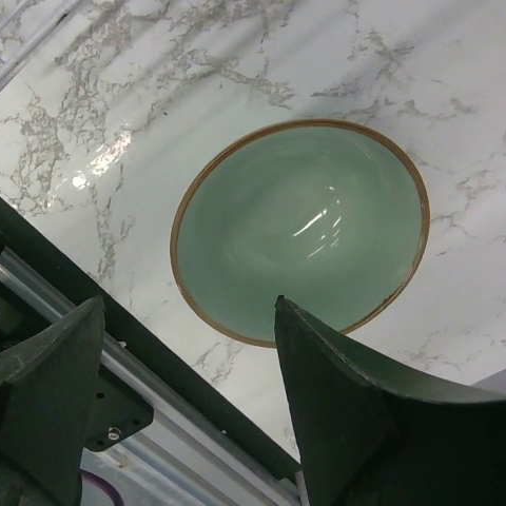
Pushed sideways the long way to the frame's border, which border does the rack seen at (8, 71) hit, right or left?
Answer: right
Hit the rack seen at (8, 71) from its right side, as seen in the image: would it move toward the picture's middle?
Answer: no
